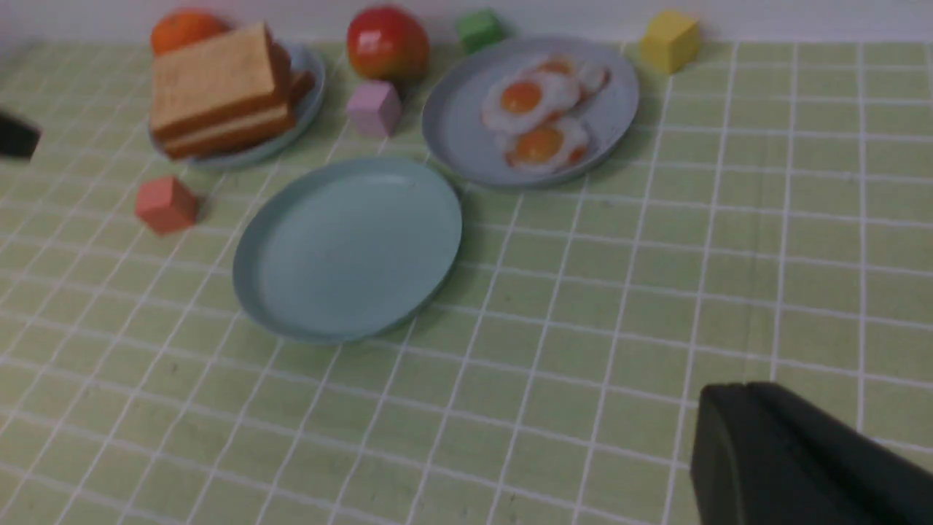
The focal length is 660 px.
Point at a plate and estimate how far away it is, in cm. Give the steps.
Pixel: (348, 245)
Endpoints: (233, 277), (461, 224)
Size in pixels = √((461 − 233)² + (277 − 224)²) = 234 px
Physical size ≈ 18.4 cm
Distance = focal length × physical size / size in pixels = 660 × 18.4 / 234 = 51.9 cm
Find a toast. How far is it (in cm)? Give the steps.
Pixel: (221, 79)
Endpoints: (151, 102), (288, 59)
Size in pixels = √((288 − 151)² + (102 − 59)²) = 144 px
Physical size ≈ 13.1 cm
Distance = focal length × physical size / size in pixels = 660 × 13.1 / 144 = 60.0 cm
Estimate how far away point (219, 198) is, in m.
0.605
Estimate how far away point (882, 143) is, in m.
0.478
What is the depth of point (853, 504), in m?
0.074
